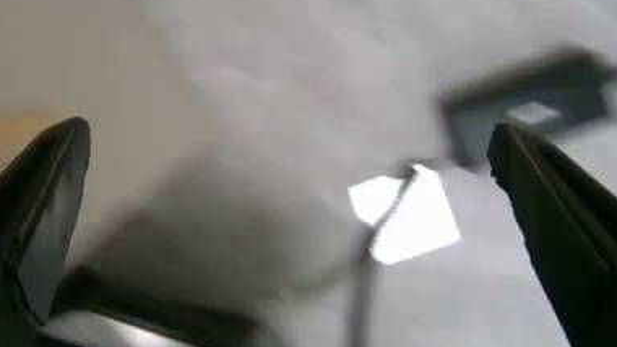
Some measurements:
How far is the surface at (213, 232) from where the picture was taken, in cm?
~75.6 centimetres.
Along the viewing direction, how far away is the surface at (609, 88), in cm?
~73.8 centimetres.
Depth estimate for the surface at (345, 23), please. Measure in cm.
~70.3 centimetres.
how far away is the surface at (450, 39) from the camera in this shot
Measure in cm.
~71.5 centimetres.
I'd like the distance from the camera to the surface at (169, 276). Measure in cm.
~76.6 centimetres.
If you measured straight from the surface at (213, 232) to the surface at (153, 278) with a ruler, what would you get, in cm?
~11.4 centimetres.
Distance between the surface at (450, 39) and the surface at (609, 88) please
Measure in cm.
~22.0 centimetres.
